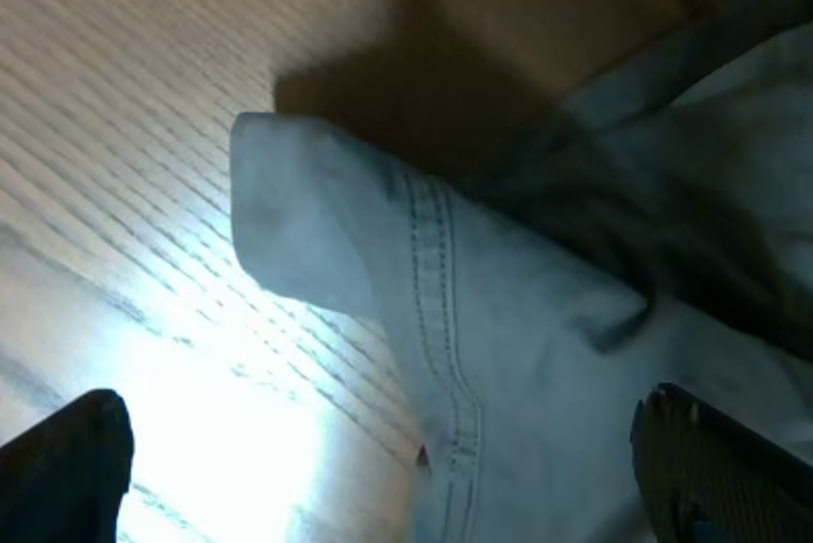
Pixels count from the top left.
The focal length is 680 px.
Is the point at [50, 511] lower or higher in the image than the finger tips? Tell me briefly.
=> The point at [50, 511] is lower in the image.
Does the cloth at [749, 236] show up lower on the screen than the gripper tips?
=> No.
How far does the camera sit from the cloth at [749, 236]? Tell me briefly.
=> Roughly 22.9 centimetres.
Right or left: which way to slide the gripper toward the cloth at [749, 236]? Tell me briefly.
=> Right, as far as I can tell.
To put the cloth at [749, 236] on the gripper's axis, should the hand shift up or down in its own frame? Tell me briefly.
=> It's down in the gripper's frame.
